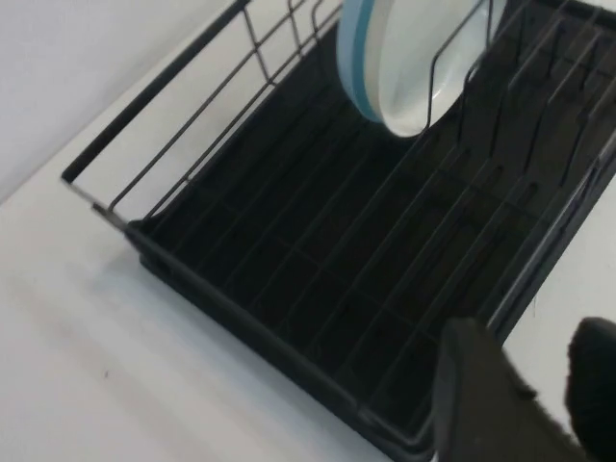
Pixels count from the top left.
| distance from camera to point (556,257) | 44 cm |
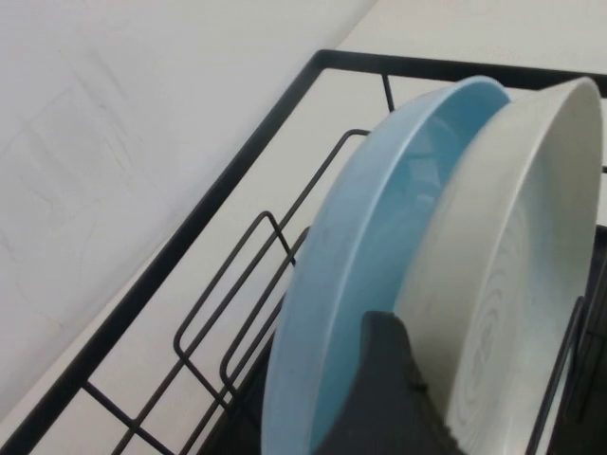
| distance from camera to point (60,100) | 37 cm |
